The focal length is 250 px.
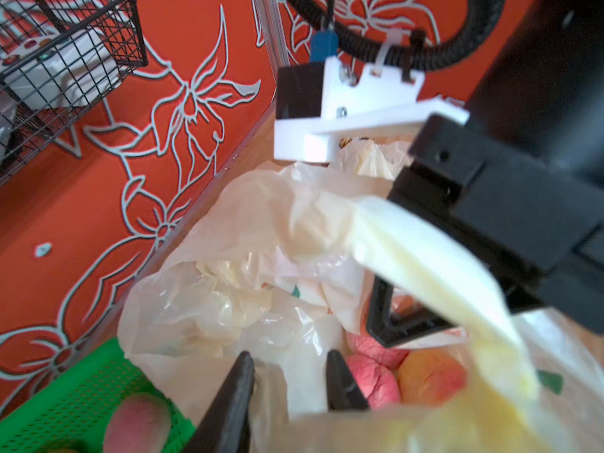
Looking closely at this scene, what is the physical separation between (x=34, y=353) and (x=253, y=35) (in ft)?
2.154

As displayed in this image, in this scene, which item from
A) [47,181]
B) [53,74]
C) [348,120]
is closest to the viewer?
[348,120]

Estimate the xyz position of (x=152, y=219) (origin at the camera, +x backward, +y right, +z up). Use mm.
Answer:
(-456, -278, 13)

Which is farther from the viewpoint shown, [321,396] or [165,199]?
[165,199]

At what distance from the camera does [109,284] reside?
41.9 cm

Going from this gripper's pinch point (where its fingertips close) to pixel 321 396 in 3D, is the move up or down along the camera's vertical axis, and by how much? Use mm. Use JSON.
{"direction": "down", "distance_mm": 90}

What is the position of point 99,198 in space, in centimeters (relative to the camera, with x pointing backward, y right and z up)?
(-36.7, -30.8, 4.0)

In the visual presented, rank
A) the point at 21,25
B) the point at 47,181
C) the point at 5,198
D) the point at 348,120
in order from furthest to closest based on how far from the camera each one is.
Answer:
the point at 47,181 > the point at 5,198 > the point at 21,25 > the point at 348,120

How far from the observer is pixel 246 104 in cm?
58.1

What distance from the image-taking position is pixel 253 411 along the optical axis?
8.2 cm

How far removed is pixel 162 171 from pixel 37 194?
0.577 ft

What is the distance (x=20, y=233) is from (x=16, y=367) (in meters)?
0.185

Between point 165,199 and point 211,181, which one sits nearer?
point 165,199

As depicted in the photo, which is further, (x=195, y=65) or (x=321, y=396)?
(x=195, y=65)

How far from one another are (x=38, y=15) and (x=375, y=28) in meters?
0.508

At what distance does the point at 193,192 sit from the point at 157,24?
26.9cm

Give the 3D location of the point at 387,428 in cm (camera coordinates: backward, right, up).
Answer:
(-6.6, 2.1, -4.7)

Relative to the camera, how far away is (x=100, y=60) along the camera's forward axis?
0.700ft

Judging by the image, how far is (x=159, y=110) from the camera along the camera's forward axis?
0.407 meters

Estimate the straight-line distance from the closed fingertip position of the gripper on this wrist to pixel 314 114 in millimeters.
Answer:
107

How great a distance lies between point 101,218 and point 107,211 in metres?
0.014

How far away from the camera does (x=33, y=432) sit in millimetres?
267

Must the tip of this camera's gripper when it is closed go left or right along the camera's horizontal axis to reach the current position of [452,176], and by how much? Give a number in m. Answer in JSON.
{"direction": "right", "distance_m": 0.053}

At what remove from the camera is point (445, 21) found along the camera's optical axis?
43.8 centimetres

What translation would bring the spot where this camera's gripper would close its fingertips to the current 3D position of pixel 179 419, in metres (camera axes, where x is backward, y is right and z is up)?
(-0.214, -0.147, -0.175)

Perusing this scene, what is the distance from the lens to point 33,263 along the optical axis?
317 millimetres

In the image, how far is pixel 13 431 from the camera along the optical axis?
0.836 ft
